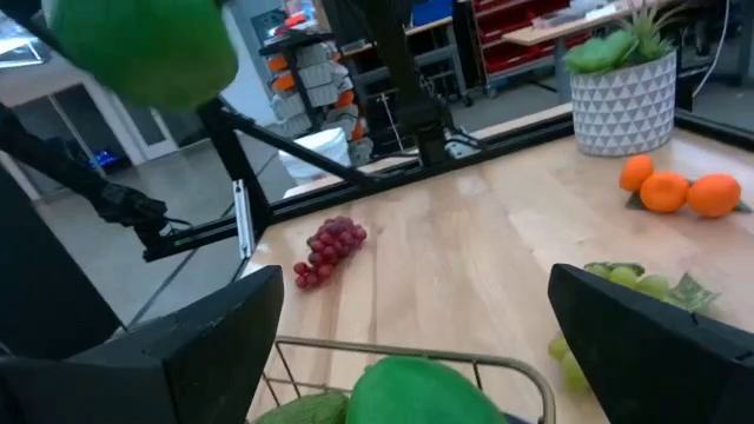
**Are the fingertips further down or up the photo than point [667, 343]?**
up

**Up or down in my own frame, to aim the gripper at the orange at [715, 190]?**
down

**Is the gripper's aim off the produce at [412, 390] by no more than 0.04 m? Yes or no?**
no

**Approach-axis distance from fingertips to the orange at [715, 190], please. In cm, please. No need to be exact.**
27 cm

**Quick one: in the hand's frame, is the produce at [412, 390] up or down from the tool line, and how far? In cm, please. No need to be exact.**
down by 7 cm

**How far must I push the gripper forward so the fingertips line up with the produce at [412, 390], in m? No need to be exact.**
0.03 m

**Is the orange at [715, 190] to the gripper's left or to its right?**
right

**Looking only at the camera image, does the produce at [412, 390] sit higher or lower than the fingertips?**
lower

